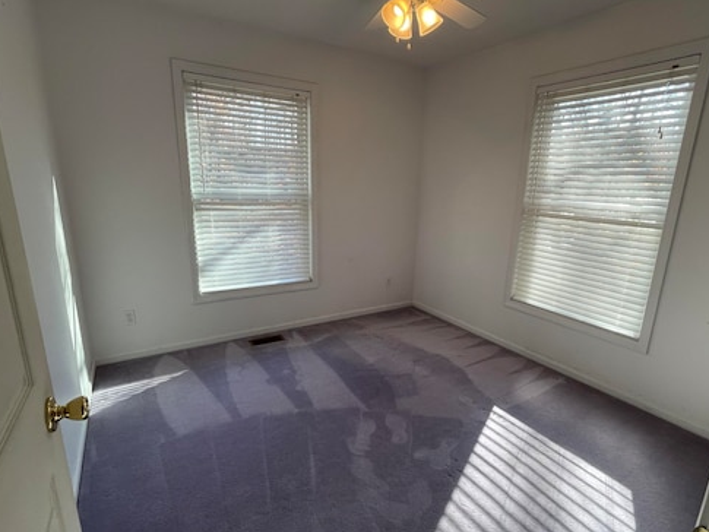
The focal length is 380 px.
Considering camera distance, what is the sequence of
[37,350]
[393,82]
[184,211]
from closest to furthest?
[37,350]
[184,211]
[393,82]

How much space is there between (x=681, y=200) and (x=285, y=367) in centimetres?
281

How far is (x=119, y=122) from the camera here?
107 inches

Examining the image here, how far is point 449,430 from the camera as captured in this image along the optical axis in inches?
85.3

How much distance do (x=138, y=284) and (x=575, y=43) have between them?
3555 millimetres

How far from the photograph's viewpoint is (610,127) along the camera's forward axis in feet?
7.91

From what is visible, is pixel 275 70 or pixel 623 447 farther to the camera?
pixel 275 70

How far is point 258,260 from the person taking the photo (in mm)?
3399

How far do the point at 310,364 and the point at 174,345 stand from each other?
1145 millimetres

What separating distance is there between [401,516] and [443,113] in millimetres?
3338

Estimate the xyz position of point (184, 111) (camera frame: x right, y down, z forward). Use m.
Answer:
(-1.21, -1.11, 2.87)

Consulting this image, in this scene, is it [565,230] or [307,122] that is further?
[307,122]

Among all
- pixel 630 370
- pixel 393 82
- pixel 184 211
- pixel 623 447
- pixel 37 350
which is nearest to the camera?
pixel 37 350

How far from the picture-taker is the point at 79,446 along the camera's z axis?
195cm

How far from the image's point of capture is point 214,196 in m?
3.11

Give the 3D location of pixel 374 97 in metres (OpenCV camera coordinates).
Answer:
(0.21, -1.57, 3.60)

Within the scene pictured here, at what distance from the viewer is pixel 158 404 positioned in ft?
8.02

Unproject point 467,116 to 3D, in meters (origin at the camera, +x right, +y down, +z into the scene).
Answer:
(1.02, -1.34, 3.40)

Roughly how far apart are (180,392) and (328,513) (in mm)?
1424

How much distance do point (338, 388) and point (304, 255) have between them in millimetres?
1416

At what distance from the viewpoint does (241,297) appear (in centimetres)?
337

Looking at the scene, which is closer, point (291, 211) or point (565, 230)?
point (565, 230)

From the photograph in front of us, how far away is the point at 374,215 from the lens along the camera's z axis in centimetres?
387
